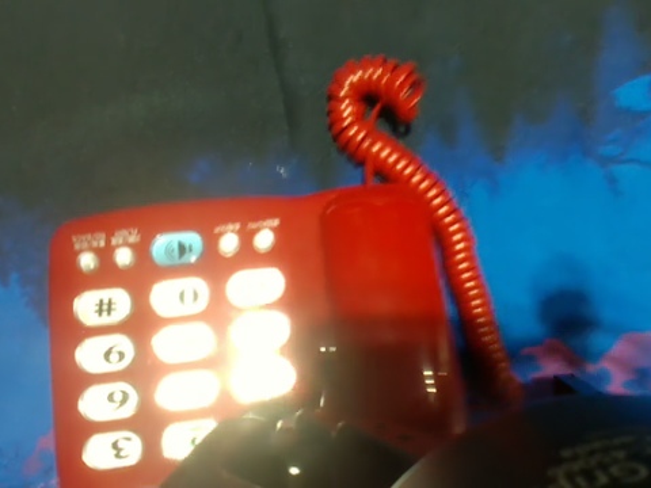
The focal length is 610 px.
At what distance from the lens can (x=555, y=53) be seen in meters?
0.290

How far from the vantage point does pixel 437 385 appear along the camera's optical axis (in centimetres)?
25.3

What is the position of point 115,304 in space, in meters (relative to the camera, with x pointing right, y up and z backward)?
(-0.086, -0.025, -0.254)

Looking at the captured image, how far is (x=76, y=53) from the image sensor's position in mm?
280

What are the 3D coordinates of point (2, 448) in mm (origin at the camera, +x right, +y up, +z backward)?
(-146, -92, -282)

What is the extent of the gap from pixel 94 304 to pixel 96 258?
0.063ft

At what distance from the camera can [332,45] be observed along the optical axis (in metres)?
0.284

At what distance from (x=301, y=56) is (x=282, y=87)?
17 mm

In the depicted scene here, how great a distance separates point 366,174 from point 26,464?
0.203m

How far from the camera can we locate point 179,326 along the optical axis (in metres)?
0.252

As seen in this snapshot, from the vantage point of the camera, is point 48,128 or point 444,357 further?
point 48,128

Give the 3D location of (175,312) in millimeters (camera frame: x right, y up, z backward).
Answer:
(-61, -28, -253)

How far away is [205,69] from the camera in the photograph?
0.924 feet

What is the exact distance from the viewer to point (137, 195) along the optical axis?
28.2 centimetres

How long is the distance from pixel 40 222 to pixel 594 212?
0.845ft

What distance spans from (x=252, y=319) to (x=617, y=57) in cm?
21.2

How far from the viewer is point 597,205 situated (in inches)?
11.48

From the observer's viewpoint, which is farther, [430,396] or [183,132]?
[183,132]

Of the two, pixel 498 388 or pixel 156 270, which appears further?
pixel 498 388

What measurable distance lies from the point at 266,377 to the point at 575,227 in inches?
6.39

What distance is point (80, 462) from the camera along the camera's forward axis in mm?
247
